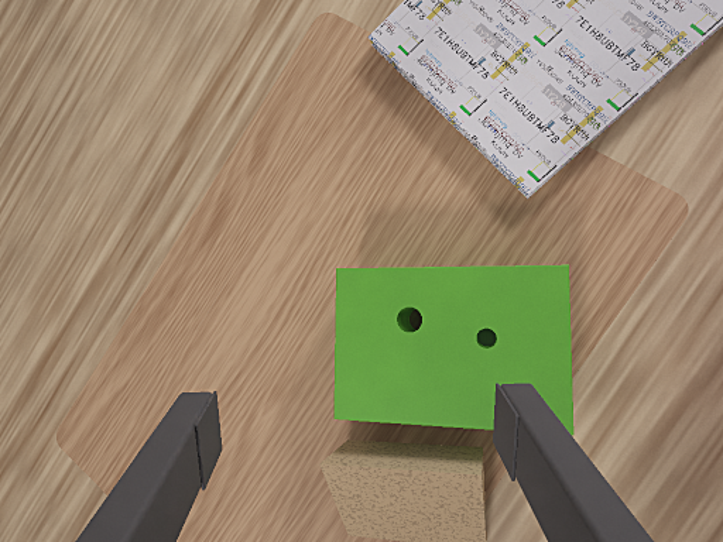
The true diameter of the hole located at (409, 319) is 1.3 cm.
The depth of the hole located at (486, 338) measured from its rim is 1.6 cm.
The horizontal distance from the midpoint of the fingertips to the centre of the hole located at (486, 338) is 4.8 cm.
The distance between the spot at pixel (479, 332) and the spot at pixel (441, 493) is 8.2 cm.
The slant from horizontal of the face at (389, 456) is 90 deg.
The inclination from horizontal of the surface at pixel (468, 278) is 0 deg.
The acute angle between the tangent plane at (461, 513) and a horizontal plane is 42 deg.
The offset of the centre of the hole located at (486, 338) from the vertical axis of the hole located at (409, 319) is 3.9 cm.
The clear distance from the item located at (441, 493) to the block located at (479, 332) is 1.8 cm.
